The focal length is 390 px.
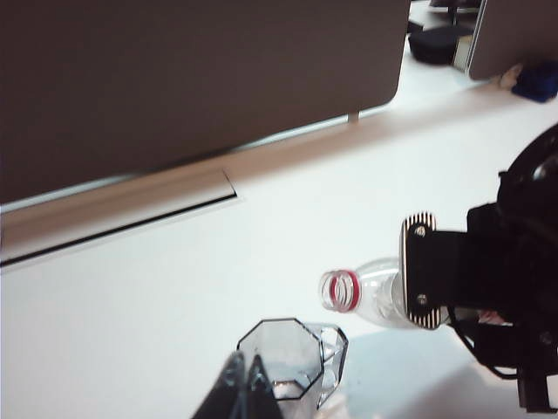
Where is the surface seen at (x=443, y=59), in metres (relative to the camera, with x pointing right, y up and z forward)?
(0.425, 0.409, 1.079)

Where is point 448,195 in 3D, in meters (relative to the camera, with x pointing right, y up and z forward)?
(0.274, 0.026, 0.671)

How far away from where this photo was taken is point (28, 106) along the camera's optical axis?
0.584 metres

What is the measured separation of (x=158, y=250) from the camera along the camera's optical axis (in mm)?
603

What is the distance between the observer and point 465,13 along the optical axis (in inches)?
53.74

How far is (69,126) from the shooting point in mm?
626

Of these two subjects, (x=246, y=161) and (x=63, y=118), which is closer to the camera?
(x=63, y=118)

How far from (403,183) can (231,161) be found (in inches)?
12.88

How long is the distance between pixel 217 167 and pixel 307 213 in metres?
0.221

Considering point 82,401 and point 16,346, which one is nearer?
point 82,401

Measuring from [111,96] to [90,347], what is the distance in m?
0.373

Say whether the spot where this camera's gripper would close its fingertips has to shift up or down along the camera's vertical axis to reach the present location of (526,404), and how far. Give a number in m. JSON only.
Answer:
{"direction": "down", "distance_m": 0.095}

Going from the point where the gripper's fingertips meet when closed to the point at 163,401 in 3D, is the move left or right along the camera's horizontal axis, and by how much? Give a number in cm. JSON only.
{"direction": "left", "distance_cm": 12.3}

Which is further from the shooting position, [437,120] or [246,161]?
[437,120]

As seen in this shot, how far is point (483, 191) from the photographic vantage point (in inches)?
26.47

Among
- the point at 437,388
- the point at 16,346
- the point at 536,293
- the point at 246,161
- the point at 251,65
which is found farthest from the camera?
the point at 246,161

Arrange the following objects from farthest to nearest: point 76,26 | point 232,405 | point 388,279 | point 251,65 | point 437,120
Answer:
1. point 437,120
2. point 251,65
3. point 76,26
4. point 388,279
5. point 232,405

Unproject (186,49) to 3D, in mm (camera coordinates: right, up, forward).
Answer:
(-157, 252, 622)

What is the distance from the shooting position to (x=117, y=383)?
0.448m

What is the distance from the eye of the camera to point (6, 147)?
608 millimetres

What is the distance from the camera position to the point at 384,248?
583 millimetres

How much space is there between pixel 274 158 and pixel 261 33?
22.7cm

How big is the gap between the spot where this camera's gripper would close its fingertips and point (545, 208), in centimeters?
20.7

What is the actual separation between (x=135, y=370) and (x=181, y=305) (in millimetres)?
94

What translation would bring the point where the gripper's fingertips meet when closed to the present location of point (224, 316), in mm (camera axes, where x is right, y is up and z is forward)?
(-70, -98, 413)

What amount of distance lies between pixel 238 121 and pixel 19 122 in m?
0.345

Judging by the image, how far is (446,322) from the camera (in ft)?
0.883
